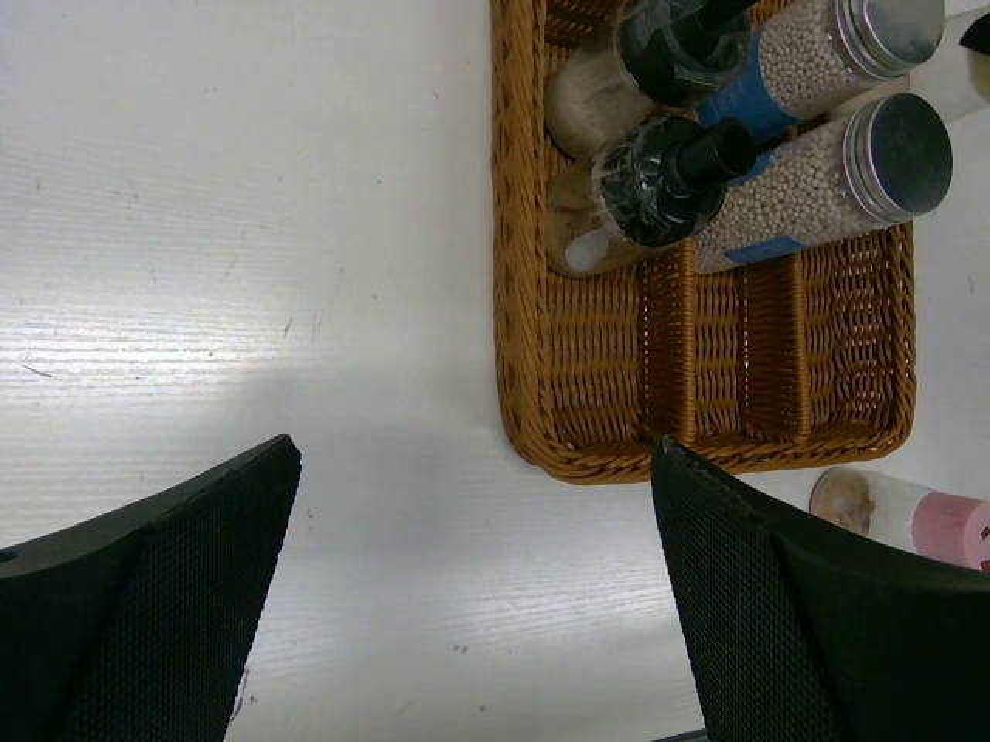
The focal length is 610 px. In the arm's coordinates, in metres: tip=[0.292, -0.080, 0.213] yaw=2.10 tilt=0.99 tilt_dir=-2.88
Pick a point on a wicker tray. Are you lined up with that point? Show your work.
Wicker tray: at (775, 364)
Going straight down, the gripper lands at: (347, 425)
Gap right in the picture: about 0.268 m
Gap up in the picture: about 0.041 m
Picture right, in the arm's axes = (cos(yaw), sin(yaw)) = (cos(2.10), sin(2.10)) = (-0.505, 0.863)
Picture up, in the arm's axes = (-sin(yaw), cos(yaw)) = (-0.863, -0.505)
Move = gap right * picture right + gap up * picture up = 0.268 * (-0.505, 0.863) + 0.041 * (-0.863, -0.505) = (-0.171, 0.211) m
New position = tip + move = (0.292, -0.080) + (-0.171, 0.211) = (0.121, 0.131) m
Distance to move = sqrt((-0.171)^2 + 0.211^2) = 0.272 m
Lined up (within 0.02 m)? 0.272 >= 0.02, so no
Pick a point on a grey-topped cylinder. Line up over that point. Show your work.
Grey-topped cylinder: at (871, 170)
Going straight down, the gripper lands at: (347, 425)
Gap right in the picture: about 0.204 m
Gap up in the picture: about 0.117 m
Picture right, in the arm's axes = (cos(yaw), sin(yaw)) = (cos(2.10), sin(2.10)) = (-0.505, 0.863)
Picture up, in the arm's axes = (-sin(yaw), cos(yaw)) = (-0.863, -0.505)
Move = gap right * picture right + gap up * picture up = 0.204 * (-0.505, 0.863) + 0.117 * (-0.863, -0.505) = (-0.204, 0.117) m
New position = tip + move = (0.292, -0.080) + (-0.204, 0.117) = (0.088, 0.037) m
Distance to move = sqrt((-0.204)^2 + 0.117^2) = 0.235 m
Lined up before the move (within 0.02 m)? 0.235 >= 0.02, so no
